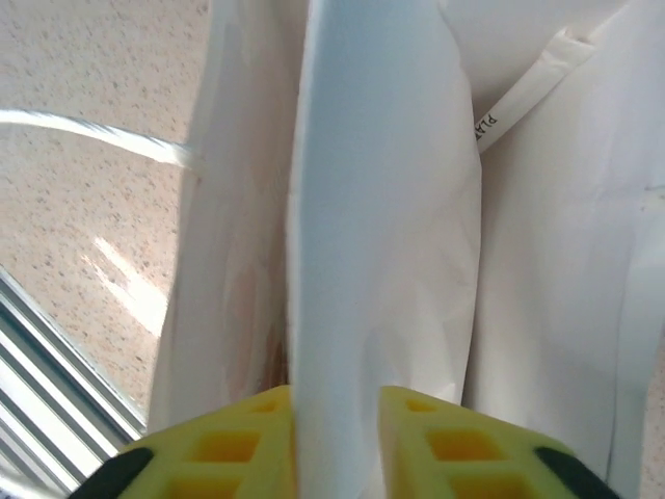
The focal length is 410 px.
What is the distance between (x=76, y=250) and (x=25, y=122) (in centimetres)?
12.5

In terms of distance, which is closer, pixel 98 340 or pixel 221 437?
pixel 221 437

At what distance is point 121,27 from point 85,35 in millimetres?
33

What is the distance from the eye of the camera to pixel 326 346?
0.088 metres

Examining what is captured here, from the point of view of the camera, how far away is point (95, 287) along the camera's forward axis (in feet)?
1.190

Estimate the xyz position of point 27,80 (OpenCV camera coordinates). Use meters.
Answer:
(-0.278, -0.157, 0.365)

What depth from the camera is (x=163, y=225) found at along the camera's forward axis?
35.9 centimetres

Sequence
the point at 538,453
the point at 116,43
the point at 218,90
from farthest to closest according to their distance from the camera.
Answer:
the point at 116,43 > the point at 218,90 > the point at 538,453

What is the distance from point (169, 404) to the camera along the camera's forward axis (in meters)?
0.094

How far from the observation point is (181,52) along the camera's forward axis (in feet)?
1.172

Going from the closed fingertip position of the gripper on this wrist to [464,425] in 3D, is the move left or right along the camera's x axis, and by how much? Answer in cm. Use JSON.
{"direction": "right", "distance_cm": 2.1}

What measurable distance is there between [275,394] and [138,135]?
13.34 inches

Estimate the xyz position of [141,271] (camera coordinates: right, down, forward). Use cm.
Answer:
(-17.1, 1.6, 36.1)

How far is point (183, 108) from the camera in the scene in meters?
0.358

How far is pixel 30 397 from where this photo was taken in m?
0.366

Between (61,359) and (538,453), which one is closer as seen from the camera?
(538,453)

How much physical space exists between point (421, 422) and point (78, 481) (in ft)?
1.386

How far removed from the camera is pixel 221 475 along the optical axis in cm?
5.8

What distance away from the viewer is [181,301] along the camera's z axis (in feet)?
0.306

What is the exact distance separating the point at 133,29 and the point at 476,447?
0.424 meters

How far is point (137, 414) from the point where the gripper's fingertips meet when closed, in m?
0.341

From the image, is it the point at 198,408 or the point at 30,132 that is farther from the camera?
the point at 30,132

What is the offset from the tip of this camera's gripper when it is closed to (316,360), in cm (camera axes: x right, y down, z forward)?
(-0.5, -1.2, -0.7)

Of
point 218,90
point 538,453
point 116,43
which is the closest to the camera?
point 538,453

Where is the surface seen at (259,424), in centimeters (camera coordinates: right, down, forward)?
(-1.3, 3.0, 7.1)

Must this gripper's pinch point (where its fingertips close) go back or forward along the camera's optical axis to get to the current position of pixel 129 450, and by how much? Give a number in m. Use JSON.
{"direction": "back", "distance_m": 0.030}

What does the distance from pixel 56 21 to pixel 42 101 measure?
0.073 m
